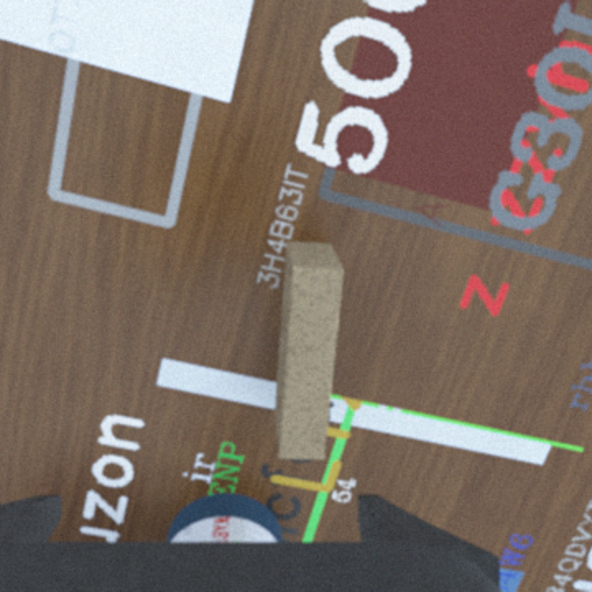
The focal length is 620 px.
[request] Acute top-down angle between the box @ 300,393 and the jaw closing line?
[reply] around 85°
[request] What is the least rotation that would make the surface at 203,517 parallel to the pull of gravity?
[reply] around 1°
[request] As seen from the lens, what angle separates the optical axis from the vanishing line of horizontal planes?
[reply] around 71°
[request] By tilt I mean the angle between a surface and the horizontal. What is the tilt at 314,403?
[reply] around 0°
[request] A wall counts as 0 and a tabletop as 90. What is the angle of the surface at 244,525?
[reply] around 1°
